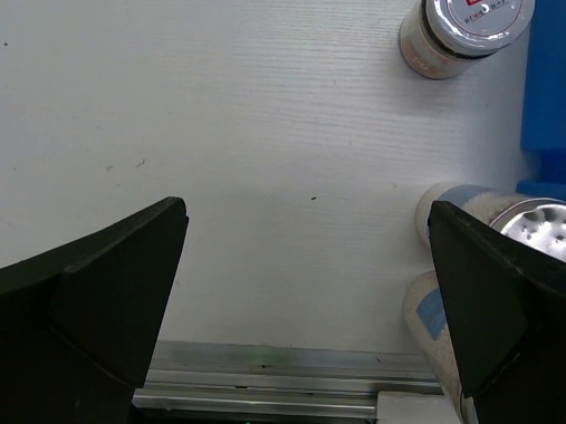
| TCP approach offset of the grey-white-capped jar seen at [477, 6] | 14.6 centimeters |
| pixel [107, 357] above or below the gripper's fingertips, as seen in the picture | Below |
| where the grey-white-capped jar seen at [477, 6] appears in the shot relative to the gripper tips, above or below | Above |
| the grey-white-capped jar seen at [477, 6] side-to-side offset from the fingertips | Right: 9.4 centimeters |
